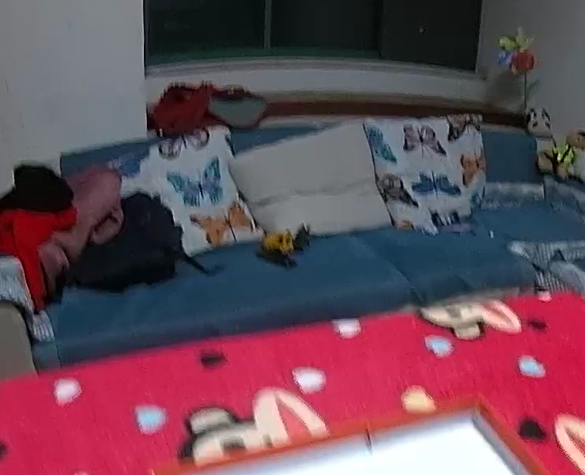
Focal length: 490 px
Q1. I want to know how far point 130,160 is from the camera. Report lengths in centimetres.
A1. 172.3 centimetres.

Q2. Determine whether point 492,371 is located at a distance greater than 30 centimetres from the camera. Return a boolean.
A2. True

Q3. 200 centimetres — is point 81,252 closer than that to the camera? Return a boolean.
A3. True

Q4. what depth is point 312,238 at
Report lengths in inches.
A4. 70.5 inches.

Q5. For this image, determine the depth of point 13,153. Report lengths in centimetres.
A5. 176.4 centimetres.

